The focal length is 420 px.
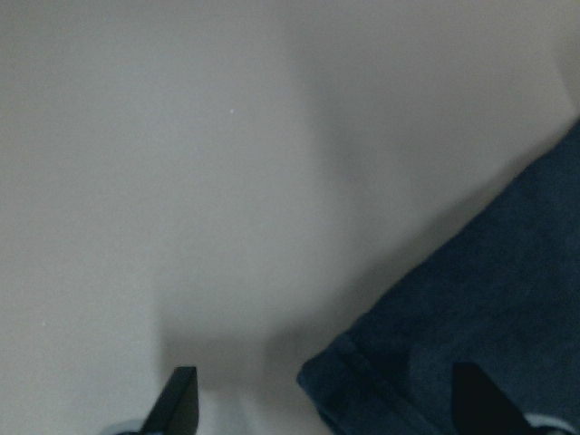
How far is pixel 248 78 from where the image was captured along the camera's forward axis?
19.2 centimetres

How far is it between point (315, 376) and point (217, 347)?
0.044 metres

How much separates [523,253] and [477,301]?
3.1 centimetres

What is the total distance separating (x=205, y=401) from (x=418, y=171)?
136 mm

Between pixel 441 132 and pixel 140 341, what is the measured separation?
16.2 cm

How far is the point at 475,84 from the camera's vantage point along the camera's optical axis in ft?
0.644

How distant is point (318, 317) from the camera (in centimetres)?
18.3

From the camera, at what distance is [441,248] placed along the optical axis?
187 millimetres

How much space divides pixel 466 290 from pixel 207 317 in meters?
0.113

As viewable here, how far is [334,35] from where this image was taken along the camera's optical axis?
0.639 feet

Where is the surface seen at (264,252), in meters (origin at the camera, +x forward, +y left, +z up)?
(0.184, 0.011, -0.014)

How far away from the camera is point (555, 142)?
7.66 inches

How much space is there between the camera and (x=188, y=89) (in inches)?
7.50

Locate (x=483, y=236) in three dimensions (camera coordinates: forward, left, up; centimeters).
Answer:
(18.9, -8.7, -0.7)

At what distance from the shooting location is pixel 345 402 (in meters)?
0.176

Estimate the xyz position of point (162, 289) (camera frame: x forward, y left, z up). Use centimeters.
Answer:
(18.2, 5.5, -3.0)

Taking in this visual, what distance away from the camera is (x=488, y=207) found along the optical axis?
7.36 inches

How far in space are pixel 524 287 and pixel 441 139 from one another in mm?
75
